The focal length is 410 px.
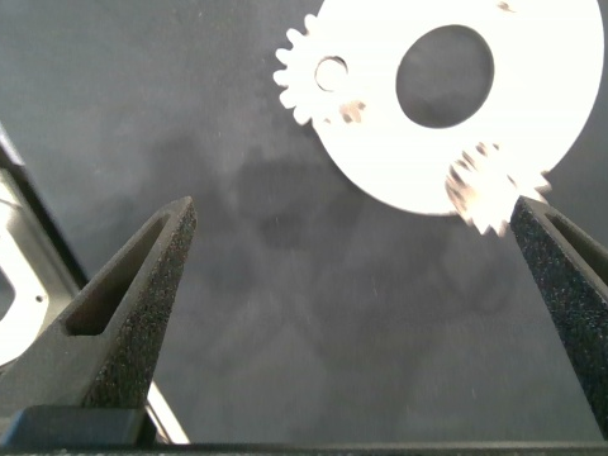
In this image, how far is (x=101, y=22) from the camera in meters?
0.226

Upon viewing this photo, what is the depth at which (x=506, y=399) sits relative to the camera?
0.897ft

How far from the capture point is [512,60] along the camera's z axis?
0.641ft

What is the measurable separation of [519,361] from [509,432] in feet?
0.199

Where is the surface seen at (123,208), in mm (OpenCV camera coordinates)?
(-114, -12, 263)

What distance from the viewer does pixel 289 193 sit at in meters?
0.244

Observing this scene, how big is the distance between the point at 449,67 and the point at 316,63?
0.067m

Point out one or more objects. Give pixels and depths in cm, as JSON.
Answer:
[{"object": "plate", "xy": [538, 114], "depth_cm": 20.0}]

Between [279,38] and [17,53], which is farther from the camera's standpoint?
[17,53]

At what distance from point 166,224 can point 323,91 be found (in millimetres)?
132

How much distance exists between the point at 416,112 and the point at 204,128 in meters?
0.118

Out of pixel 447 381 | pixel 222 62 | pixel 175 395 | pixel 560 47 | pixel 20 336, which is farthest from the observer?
pixel 20 336

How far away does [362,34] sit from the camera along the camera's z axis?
0.659 feet

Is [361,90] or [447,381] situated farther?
[447,381]

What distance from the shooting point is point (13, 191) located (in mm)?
346

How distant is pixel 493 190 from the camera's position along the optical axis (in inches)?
7.57

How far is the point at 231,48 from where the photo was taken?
22.0 cm

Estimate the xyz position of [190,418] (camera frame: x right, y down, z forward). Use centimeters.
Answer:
(-8.8, 14.8, 32.1)
